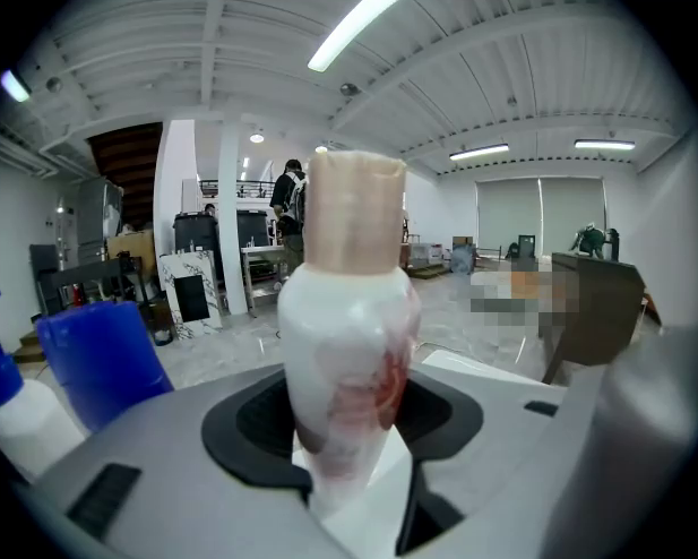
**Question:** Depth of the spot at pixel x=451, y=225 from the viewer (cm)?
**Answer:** Roughly 448.8 cm

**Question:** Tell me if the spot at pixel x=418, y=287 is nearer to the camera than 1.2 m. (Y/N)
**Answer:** N

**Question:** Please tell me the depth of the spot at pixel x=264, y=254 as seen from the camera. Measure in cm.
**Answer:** Roughly 188.9 cm

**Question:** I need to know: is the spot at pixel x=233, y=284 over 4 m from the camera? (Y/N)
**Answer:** N

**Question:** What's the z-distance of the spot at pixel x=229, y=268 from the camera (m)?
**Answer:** Roughly 1.719 m

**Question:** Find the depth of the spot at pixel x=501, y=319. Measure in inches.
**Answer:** Roughly 59.2 in

